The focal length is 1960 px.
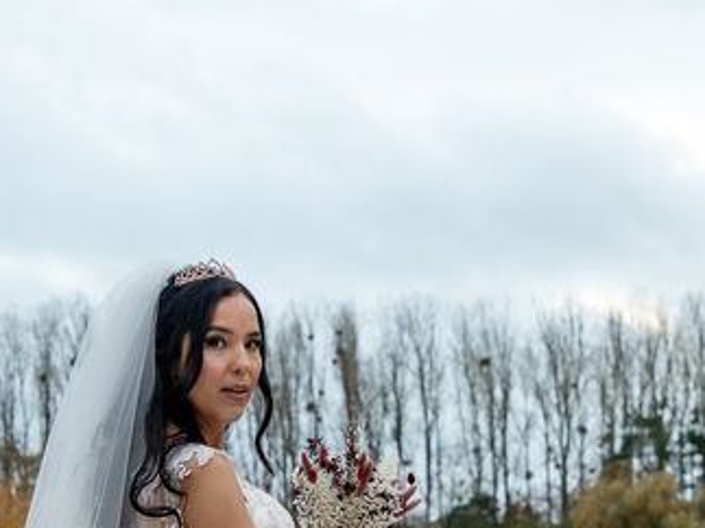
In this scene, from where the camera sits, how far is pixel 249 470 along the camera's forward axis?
182 ft

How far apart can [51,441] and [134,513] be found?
292mm

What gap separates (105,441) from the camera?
397cm

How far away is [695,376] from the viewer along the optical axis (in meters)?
57.7

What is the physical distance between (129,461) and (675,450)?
168ft

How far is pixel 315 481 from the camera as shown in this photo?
384 centimetres

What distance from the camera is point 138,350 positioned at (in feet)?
12.9

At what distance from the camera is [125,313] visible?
398 cm

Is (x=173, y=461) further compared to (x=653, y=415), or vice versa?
(x=653, y=415)

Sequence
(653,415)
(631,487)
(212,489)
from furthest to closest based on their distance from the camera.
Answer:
1. (653,415)
2. (631,487)
3. (212,489)

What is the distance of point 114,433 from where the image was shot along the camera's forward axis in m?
3.96

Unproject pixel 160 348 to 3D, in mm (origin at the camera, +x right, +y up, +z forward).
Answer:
(-381, -167, 3887)

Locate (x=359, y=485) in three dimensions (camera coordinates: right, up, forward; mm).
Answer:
(12, -428, 3814)

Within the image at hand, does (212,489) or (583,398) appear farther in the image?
(583,398)

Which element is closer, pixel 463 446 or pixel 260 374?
pixel 260 374

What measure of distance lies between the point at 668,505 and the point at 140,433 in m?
38.7

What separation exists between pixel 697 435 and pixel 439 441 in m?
7.95

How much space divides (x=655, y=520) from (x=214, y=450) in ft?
127

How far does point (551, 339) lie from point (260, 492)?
54.3m

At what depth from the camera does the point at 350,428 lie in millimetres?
3880

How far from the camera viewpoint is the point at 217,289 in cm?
384

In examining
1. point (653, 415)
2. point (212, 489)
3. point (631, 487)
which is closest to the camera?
point (212, 489)

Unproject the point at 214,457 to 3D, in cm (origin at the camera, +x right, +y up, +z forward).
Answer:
(-26, -36, 370)
